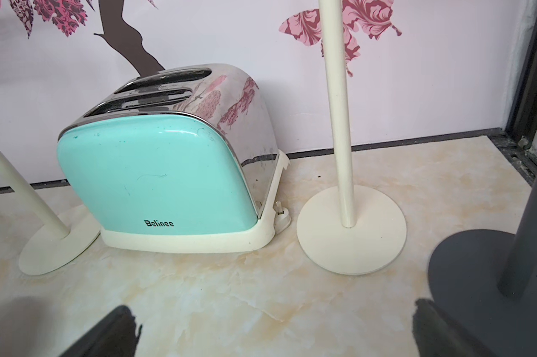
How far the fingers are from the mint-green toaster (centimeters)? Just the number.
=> 24.6
